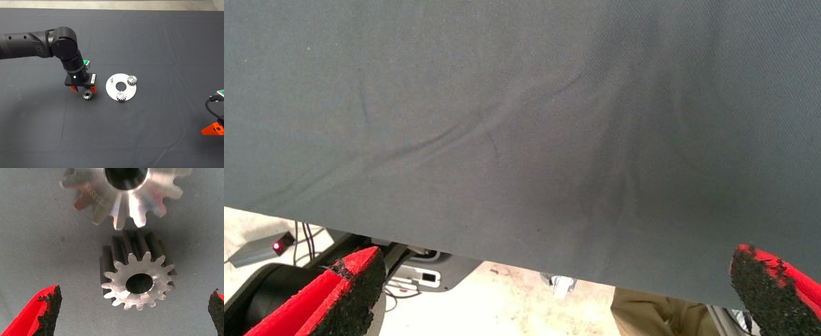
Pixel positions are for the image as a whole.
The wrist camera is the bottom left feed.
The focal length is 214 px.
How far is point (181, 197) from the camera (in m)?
0.121
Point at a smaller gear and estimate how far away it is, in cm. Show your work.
Position in the image: (138, 279)
Endpoints: (133, 230), (141, 309)
Size in pixels = √((141 - 133)² + (309 - 230)²) = 79 px
True size ≈ 4.9 cm
Depth = focal length × true size / size in pixels = 214 × 4.9 / 79 = 13.3 cm
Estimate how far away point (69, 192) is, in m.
0.113
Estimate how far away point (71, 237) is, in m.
0.128
